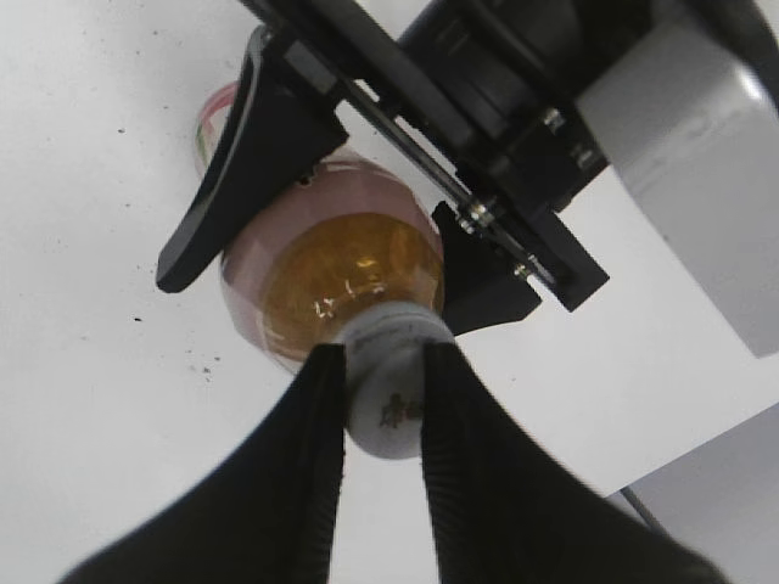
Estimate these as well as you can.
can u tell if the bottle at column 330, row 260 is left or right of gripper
left
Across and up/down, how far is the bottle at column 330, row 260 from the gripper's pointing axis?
left 1.2 cm; up 2.1 cm
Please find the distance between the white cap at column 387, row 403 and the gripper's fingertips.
1.0 cm
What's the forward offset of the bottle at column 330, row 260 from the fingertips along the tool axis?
2.0 cm
